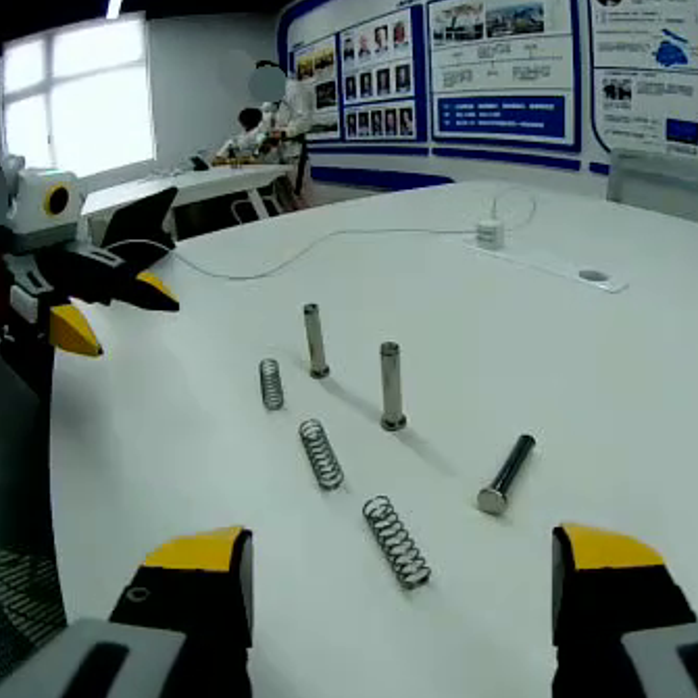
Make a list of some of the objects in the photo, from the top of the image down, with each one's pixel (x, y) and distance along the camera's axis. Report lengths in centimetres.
1. white table: [194, 186], 195.5 cm
2. white power adapter: [488, 232], 60.7 cm
3. white power strip: [601, 280], 51.1 cm
4. metal pin: [319, 367], 33.9 cm
5. metal spring: [271, 386], 31.3 cm
6. metal pin: [392, 417], 27.9 cm
7. metal spring: [326, 465], 24.0 cm
8. metal pin: [492, 499], 21.0 cm
9. metal spring: [403, 555], 18.6 cm

